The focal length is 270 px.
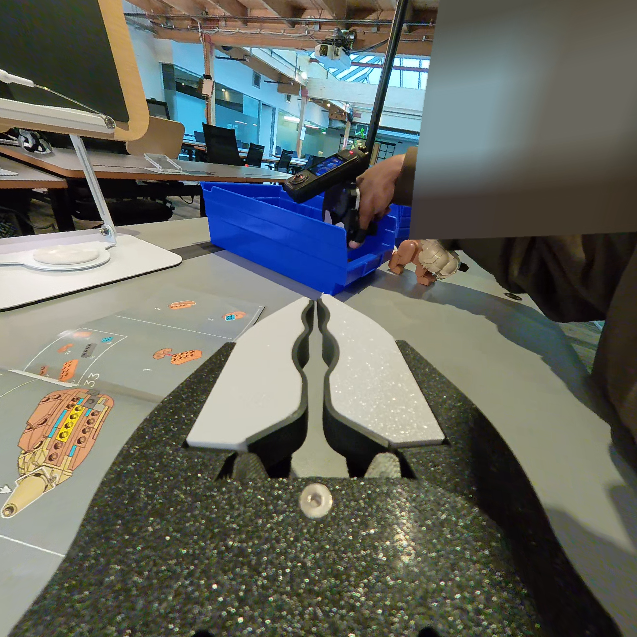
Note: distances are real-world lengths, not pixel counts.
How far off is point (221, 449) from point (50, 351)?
0.21m

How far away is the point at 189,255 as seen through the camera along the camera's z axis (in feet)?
1.43

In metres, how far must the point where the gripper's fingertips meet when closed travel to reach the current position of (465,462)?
0.10

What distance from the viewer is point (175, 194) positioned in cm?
177.8

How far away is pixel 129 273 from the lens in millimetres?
341

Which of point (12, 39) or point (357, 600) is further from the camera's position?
point (12, 39)

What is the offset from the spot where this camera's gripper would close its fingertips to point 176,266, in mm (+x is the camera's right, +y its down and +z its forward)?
(-207, -67, 248)

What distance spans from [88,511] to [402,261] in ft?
1.75

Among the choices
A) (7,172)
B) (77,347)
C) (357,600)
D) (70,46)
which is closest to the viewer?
(357,600)

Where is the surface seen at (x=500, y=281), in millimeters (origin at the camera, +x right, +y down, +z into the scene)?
(293, -60, 431)

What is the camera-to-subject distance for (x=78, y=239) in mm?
403

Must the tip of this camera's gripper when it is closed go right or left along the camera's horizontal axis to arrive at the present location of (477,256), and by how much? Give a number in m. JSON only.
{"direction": "right", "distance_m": 0.255}

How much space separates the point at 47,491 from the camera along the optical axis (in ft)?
0.39

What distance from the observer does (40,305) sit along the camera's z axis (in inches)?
10.39

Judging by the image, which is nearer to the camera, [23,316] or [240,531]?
[240,531]

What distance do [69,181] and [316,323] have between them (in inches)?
64.68

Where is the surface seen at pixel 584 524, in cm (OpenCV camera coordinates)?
(17.5, 13.5, 17.5)

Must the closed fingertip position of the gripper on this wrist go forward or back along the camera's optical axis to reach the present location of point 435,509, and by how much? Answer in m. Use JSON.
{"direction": "back", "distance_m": 0.096}

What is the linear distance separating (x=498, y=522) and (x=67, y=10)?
0.57 meters

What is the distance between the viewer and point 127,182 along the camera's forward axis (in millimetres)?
1518

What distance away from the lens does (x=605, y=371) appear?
29.8 centimetres

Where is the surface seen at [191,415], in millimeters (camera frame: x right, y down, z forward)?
(-33, 26, 70)

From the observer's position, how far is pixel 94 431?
137mm

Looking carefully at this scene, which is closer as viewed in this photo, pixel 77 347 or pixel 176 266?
pixel 77 347

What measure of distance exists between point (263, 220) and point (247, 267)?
0.08m

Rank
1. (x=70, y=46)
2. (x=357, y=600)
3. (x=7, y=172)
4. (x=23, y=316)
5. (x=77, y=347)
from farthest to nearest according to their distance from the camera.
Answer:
(x=7, y=172), (x=70, y=46), (x=23, y=316), (x=77, y=347), (x=357, y=600)

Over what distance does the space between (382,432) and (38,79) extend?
1.629ft
